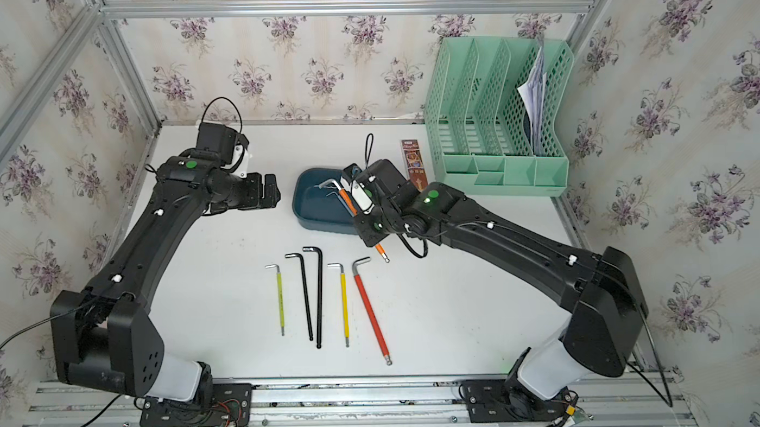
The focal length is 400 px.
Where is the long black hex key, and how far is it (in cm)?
(319, 319), 84.6 cm
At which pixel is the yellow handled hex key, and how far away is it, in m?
(344, 287), 0.895 m
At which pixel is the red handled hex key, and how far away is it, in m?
(372, 319), 0.848 m
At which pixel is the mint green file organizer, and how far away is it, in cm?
(500, 110), 124.8 cm
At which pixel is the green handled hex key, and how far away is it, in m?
(281, 312), 0.864 m
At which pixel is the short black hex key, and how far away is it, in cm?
(295, 254), 94.4 cm
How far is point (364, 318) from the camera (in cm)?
85.7
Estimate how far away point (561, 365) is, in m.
0.547
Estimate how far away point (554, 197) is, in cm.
108.0
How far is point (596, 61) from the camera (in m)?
1.000
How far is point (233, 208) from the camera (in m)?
0.732
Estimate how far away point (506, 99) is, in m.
1.209
